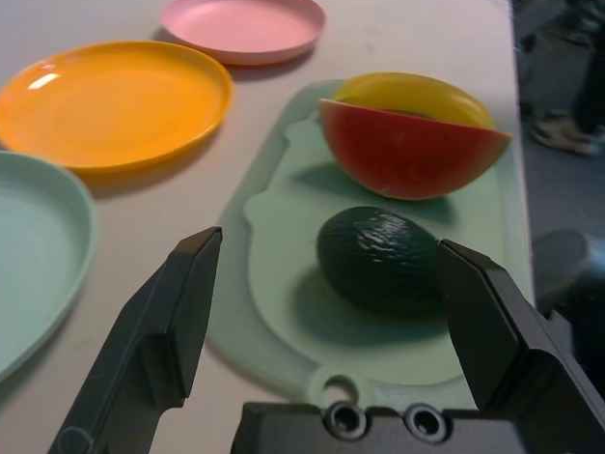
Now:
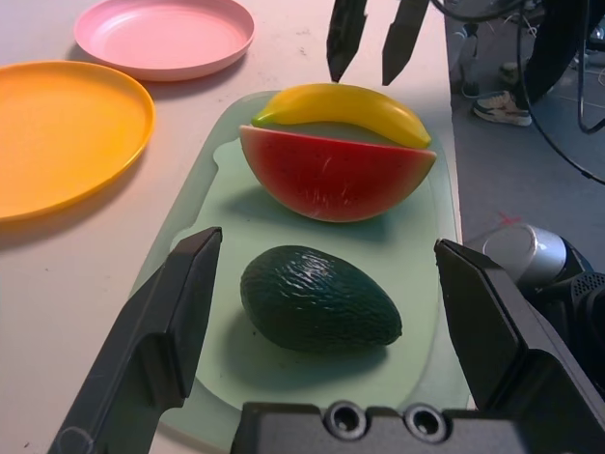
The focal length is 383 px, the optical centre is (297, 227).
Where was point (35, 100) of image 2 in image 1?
[125, 74]
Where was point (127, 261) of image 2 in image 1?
[204, 217]
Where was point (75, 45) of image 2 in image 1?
[161, 28]
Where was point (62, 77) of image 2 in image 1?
[149, 55]
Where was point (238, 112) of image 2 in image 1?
[308, 96]
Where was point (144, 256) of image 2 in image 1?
[219, 214]
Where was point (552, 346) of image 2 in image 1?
on the gripper
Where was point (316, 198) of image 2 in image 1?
[389, 172]
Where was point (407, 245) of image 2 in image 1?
[472, 228]
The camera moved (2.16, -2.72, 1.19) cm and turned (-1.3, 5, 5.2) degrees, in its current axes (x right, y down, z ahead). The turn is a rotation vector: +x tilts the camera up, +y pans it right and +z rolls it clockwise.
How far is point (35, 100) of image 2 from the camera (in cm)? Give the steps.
Match in image 1: (125, 74)
Lens distortion: small
Without the rotation = (125, 74) rotated by (1.3, -5, -5.2) degrees = (67, 75)
Disparity in x = 67 - 35 = 32 px
Pixels from centre = 67 - 297 = -230 px
Depth = (focal length * move right - pixels from centre * move ahead) / disparity = (383 * 2.16 - (-230) * 1.19) / 32 = (827.28 - (-273.7)) / 32 = 1100.98 / 32 = 34.4 cm
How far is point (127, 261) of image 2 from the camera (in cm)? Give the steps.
Match in image 1: (204, 217)
Lens distortion: small
Without the rotation = (204, 217) rotated by (1.3, -5, -5.2) degrees = (167, 218)
Disparity in y = 218 - 261 = -43 px
Pixels from centre = 218 - 227 = -9 px
Depth = (focal length * move down - pixels from centre * move ahead) / disparity = (383 * (-2.72) - (-9) * 1.19) / (-43) = (-1041.76 - (-10.71)) / (-43) = -1031.05 / (-43) = 24.0 cm
